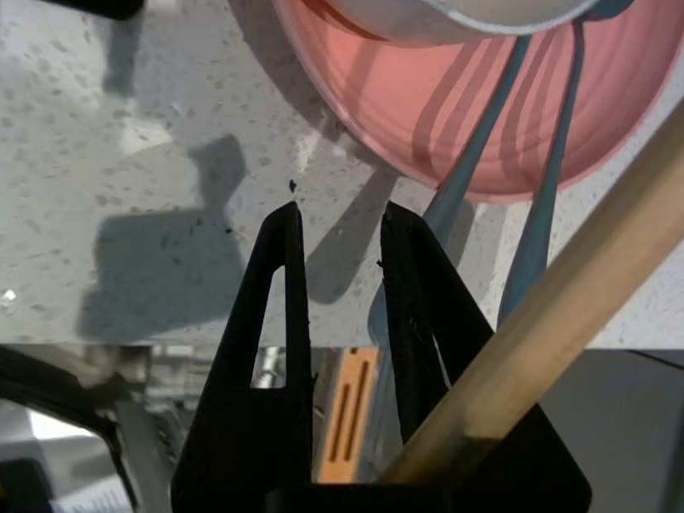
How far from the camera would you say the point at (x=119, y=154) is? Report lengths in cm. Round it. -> 17
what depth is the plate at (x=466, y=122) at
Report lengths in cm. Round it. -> 22
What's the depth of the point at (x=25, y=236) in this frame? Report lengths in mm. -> 156
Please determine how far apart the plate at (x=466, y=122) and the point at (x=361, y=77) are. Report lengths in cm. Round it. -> 5
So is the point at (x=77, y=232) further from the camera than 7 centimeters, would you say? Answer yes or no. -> Yes.
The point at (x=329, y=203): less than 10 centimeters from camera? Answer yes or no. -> No.
